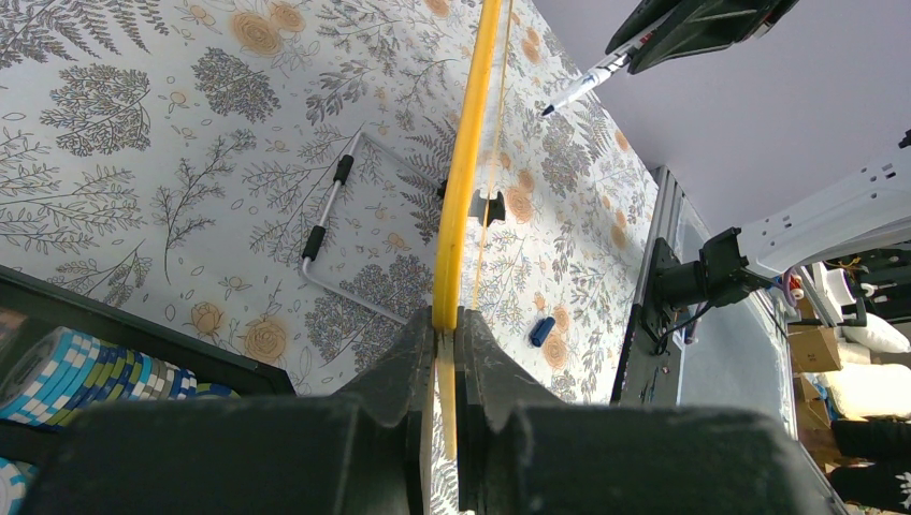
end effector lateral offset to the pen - right 8.6 centimetres
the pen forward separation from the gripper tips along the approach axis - 15.9 centimetres
